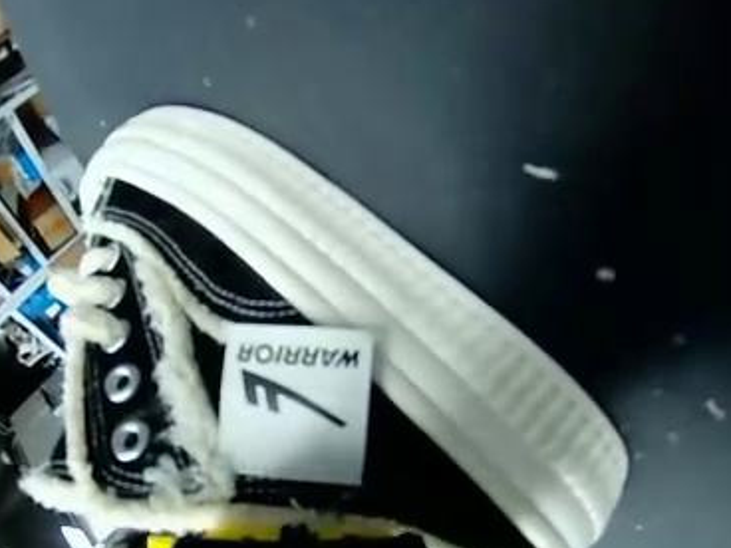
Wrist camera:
<question>From where this photo was taken, how far away is the point at (287, 231)?</question>
<answer>Approx. 10.9 centimeters.</answer>
<question>depth of the shoe @ (308, 326)</question>
<answer>Approx. 9.8 centimeters.</answer>
<question>distance from camera to the point at (322, 360)?</question>
<answer>Approx. 9.3 centimeters.</answer>
<question>Is the point at (606, 531) less than 25 centimeters away from where the picture was taken?</question>
<answer>Yep.</answer>
<question>Give me the range from the camera to the point at (606, 402).</question>
<answer>Approx. 9.0 centimeters.</answer>
<question>How much further from the lens than the point at (195, 382) is the point at (6, 439)?</question>
<answer>Approx. 284.8 centimeters.</answer>
<question>Range to the point at (408, 100)?</question>
<answer>Approx. 8.0 centimeters.</answer>
